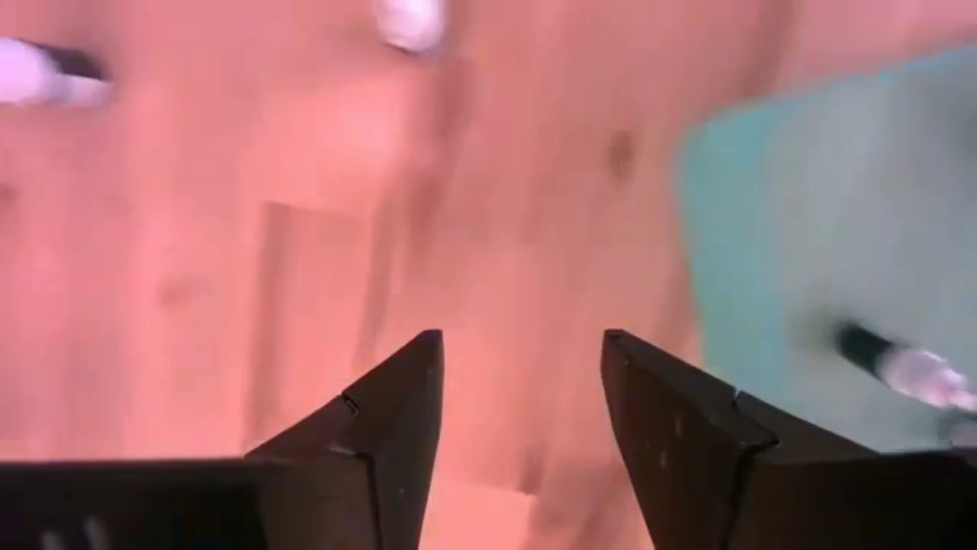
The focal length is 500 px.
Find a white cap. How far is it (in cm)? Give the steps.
Location: (28, 69)
Endpoints: (30, 45), (30, 103)
Apparent size = 103 - 45 = 58 px
True size ≈ 1.7 cm
Depth = focal length * true size / apparent size = 500 * 1.7 / 58 = 14.7 cm
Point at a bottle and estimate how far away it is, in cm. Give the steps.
Location: (910, 368)
Endpoints: (898, 392), (915, 348)
Apparent size = sqrt((915 - 898)^2 + (392 - 348)^2) = 47 px
True size ≈ 1.8 cm
Depth = focal length * true size / apparent size = 500 * 1.8 / 47 = 19.1 cm
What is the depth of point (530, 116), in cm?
18.4
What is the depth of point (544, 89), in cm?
18.1
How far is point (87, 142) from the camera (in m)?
0.18
